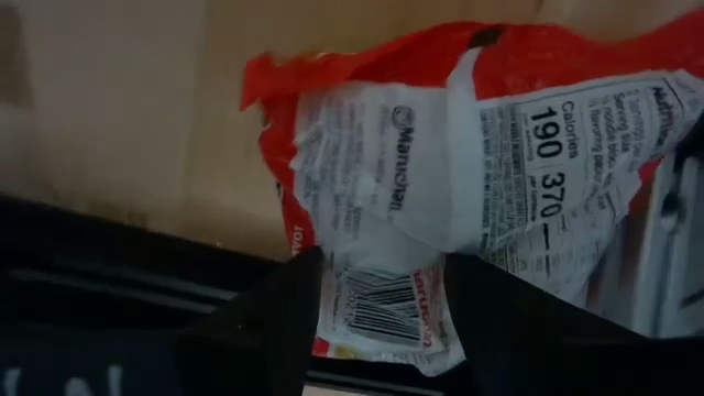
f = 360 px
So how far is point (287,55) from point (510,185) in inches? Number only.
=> 3
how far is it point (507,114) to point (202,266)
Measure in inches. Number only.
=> 6
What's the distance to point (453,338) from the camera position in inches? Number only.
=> 4
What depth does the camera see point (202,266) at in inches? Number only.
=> 6
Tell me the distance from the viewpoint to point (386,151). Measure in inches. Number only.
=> 4
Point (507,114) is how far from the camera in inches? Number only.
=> 4
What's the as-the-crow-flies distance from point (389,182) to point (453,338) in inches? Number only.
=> 2
